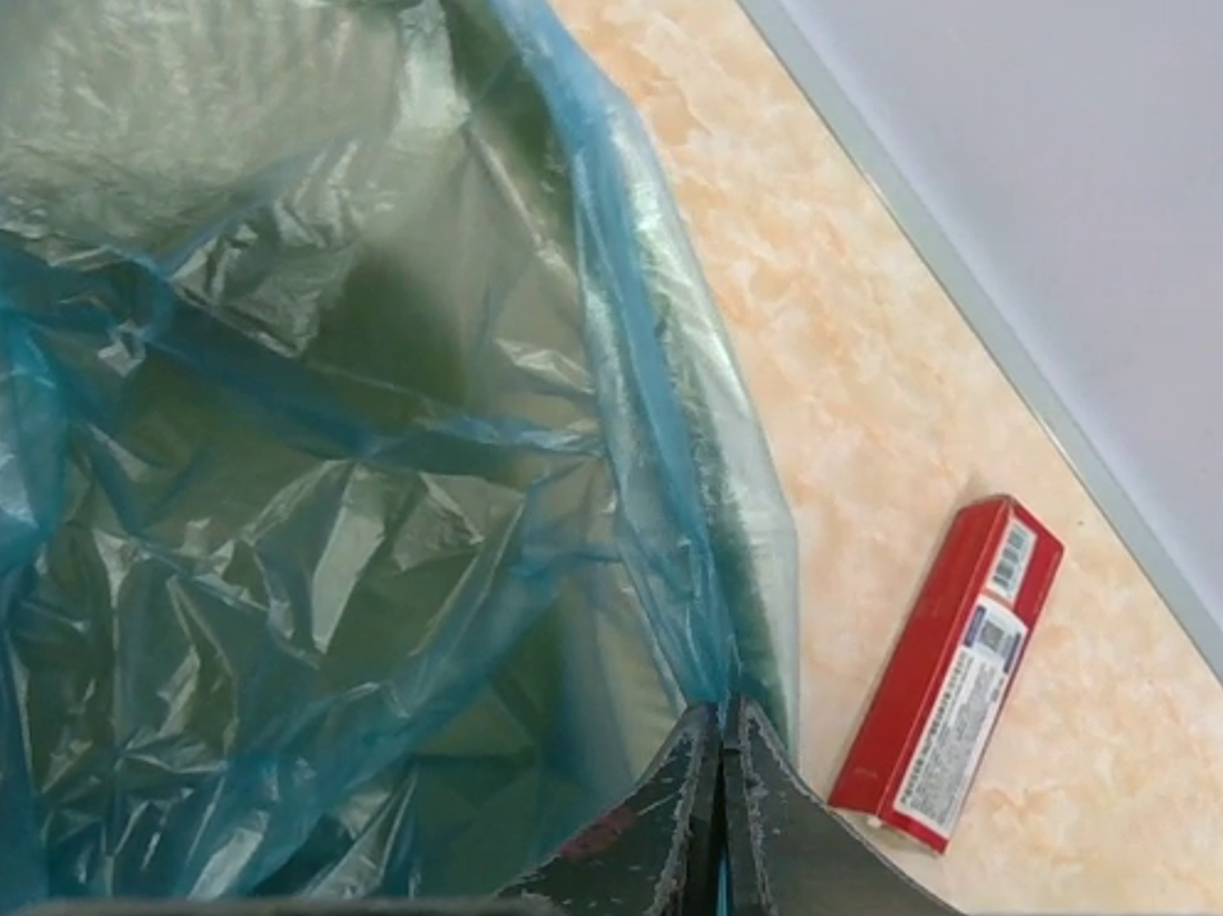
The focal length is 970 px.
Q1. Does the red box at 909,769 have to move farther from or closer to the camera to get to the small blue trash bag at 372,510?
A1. closer

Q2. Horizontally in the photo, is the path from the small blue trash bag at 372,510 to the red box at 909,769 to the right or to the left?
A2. right

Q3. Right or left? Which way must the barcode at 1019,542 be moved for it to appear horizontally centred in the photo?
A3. left

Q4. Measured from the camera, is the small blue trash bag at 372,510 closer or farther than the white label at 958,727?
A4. closer

